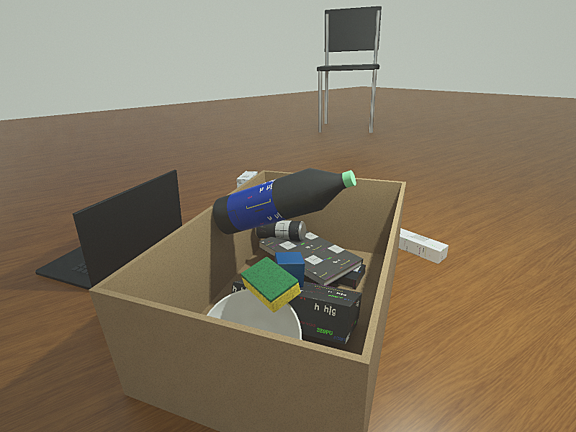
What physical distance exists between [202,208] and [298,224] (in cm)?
55.7

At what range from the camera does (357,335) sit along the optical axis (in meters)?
0.681

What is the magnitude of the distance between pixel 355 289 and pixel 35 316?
74.3 centimetres

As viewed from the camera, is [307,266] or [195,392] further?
[307,266]

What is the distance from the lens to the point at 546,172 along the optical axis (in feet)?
5.101

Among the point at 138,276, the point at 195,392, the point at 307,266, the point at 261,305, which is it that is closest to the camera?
the point at 195,392

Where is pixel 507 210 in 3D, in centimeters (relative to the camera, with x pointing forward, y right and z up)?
(119.7, 77.8, 1.9)

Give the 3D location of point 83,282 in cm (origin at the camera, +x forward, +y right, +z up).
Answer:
(86.9, -52.6, -17.1)

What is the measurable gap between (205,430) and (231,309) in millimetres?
186

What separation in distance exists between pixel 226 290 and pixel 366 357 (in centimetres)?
52.7

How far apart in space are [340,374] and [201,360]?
7.74 inches

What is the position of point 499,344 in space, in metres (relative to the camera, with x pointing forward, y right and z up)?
(0.651, 0.407, -0.247)

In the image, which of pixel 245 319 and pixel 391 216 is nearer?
pixel 245 319

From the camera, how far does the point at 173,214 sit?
106.5 centimetres

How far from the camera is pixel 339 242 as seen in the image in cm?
98.9

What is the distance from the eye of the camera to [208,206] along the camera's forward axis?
52.49 inches

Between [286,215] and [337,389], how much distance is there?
1.199 ft

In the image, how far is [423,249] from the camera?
927 millimetres

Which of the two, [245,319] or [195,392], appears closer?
[195,392]

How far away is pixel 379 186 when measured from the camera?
2.884 feet

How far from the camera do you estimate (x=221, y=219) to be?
0.737 meters

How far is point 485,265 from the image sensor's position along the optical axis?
895 millimetres

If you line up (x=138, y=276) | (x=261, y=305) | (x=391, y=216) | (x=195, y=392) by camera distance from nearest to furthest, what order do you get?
(x=195, y=392) → (x=138, y=276) → (x=261, y=305) → (x=391, y=216)
